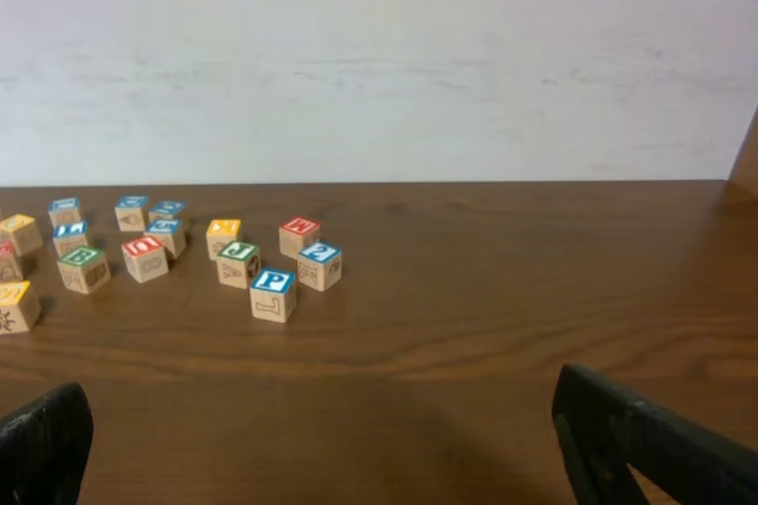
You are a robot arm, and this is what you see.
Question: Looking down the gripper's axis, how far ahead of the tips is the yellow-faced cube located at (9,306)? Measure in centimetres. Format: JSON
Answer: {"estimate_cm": 22.9}

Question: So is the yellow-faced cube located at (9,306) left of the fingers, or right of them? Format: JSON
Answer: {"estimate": "left"}

